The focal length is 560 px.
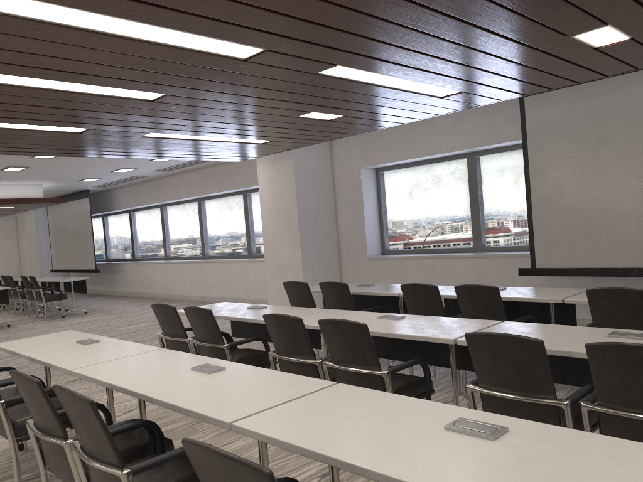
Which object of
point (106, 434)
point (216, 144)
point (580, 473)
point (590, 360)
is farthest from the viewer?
point (216, 144)

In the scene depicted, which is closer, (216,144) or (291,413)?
(291,413)

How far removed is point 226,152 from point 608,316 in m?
4.67

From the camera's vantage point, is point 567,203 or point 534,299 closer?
point 534,299

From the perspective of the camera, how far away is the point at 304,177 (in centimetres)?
881

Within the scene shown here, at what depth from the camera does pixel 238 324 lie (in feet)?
17.9

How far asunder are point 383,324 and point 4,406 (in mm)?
2287

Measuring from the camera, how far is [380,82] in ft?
13.2

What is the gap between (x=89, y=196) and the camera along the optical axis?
48.3 feet

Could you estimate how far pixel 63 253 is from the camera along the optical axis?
644 inches

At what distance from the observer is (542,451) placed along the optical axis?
1.58m

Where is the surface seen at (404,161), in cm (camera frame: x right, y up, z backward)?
(126, 120, -841)

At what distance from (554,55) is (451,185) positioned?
14.8ft

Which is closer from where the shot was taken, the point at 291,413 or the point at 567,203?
the point at 291,413

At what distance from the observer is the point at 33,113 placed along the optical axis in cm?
410

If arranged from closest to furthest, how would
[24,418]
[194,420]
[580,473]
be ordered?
[580,473]
[24,418]
[194,420]

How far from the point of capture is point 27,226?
1768 centimetres

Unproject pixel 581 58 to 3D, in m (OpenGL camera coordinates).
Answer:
(1.77, 1.24, -3.79)

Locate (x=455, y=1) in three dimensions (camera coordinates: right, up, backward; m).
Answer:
(0.63, 1.12, -2.60)

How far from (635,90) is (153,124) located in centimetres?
459

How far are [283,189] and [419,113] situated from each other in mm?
3910

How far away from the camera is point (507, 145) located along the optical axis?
24.2 feet

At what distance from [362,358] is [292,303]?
2.73m
